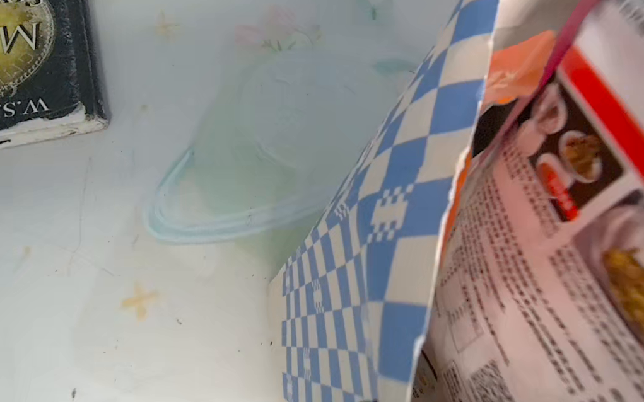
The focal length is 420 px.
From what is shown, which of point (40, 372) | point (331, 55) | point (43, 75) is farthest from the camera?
point (331, 55)

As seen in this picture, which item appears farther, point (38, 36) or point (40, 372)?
point (38, 36)

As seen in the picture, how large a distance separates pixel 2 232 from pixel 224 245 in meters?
0.145

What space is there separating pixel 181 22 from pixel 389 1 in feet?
0.652

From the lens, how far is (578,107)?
9.5cm

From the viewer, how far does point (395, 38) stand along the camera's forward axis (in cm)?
40.6

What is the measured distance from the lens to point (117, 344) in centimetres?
32.0

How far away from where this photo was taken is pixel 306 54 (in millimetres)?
390

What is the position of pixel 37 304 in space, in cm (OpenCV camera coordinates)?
(-18.6, 6.2, 32.2)

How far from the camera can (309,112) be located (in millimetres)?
375

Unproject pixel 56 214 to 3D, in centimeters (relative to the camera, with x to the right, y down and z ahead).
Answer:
(-18.5, 0.7, 33.5)

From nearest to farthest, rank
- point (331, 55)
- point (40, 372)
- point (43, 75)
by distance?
point (40, 372) → point (43, 75) → point (331, 55)

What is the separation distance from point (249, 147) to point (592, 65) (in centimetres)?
29.8

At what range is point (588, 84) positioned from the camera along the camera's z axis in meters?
0.092

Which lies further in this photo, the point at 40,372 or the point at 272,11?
the point at 272,11

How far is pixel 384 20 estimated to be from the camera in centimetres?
41.0

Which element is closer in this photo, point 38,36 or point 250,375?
point 250,375

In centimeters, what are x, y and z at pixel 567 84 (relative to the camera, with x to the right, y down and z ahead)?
(6.3, -2.8, 9.8)

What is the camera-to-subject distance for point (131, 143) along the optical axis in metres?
0.353

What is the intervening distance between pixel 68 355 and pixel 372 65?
1.025 ft

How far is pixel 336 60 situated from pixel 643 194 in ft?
1.107

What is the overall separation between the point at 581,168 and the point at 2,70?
387 mm

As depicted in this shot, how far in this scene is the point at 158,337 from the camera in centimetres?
32.3
